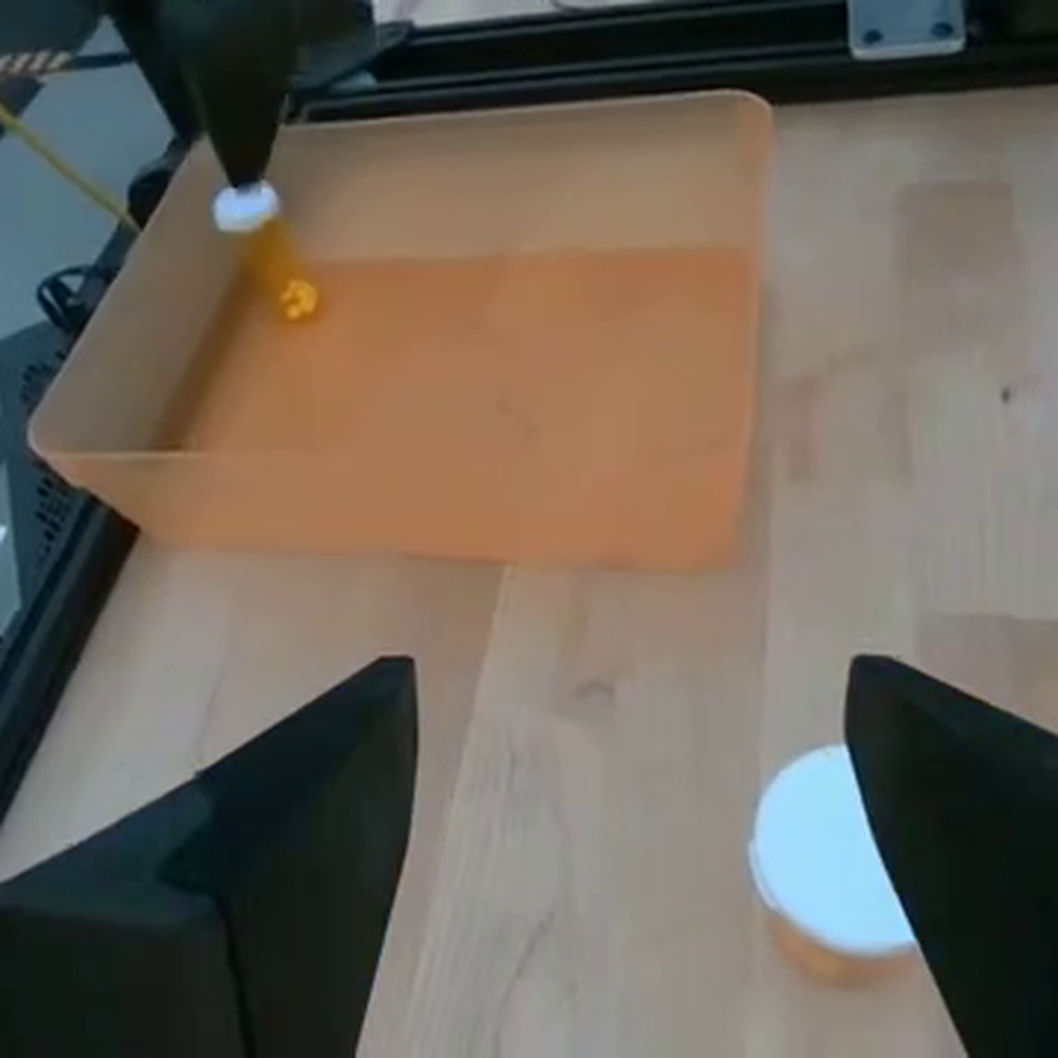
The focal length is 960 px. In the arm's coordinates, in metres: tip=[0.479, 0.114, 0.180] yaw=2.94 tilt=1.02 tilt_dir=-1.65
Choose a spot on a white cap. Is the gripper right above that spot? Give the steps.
White cap: at (821, 877)
Where the gripper would land: (726, 1024)
Error right in the image ≈ 0.025 m
Error up in the image ≈ 0.015 m
Image right, in the arm's axes = (cos(yaw), sin(yaw)) = (cos(2.94), sin(2.94)) = (-0.980, 0.200)
Image up, in the arm's axes = (-sin(yaw), cos(yaw)) = (-0.200, -0.980)
Move = error right · image right + error up · image up = 0.025 · (-0.980, 0.200) + 0.015 · (-0.200, -0.980) = (-0.028, -0.010) m
Target = tip + move = (0.479, 0.114) + (-0.028, -0.010) = (0.451, 0.104) m
Distance to move = √((-0.028)² + (-0.010)²) = 0.030 m
Lined up (within 0.02 m)? 0.030 ≥ 0.02, so no
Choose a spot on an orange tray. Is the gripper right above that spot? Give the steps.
Orange tray: at (495, 415)
Where the gripper would land: (726, 1024)
Error right in the image ≈ -0.068 m
Error up in the image ≈ 0.223 m
Image right, in the arm's axes = (cos(yaw), sin(yaw)) = (cos(2.94), sin(2.94)) = (-0.980, 0.200)
Image up, in the arm's axes = (-sin(yaw), cos(yaw)) = (-0.200, -0.980)
Move = error right · image right + error up · image up = -0.068 · (-0.980, 0.200) + 0.223 · (-0.200, -0.980) = (0.022, -0.232) m
Target = tip + move = (0.479, 0.114) + (0.022, -0.232) = (0.501, -0.118) m
Distance to move = √(0.022² + (-0.232)²) = 0.233 m
Lined up (within 0.02 m)? 0.233 ≥ 0.02, so no
